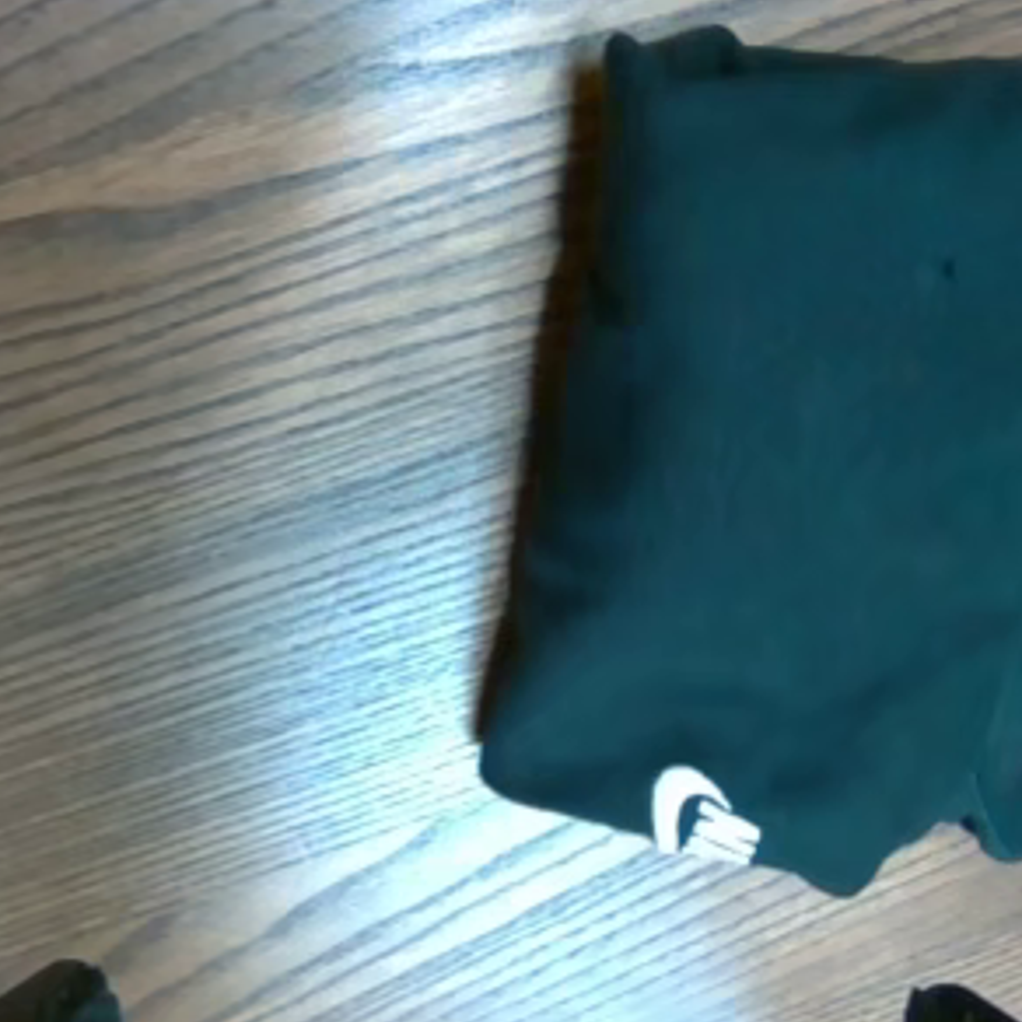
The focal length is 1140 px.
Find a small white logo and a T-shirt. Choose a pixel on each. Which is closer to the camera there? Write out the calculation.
Small white logo: pixel (726, 834), depth ≈ 26.3 cm
T-shirt: pixel (1020, 309), depth ≈ 21.9 cm
Comparison: 21.9 < 26.3
Closer to the camera: T-shirt
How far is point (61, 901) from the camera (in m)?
0.27
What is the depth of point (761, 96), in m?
0.20
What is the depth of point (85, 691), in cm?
24.6
